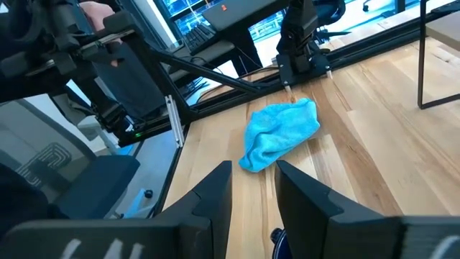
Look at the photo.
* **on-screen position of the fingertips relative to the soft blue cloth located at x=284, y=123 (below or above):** below
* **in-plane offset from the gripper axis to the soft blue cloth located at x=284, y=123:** 0.092 m to the right; 0.098 m down
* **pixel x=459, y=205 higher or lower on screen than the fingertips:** lower
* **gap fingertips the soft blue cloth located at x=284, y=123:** 0.377 m
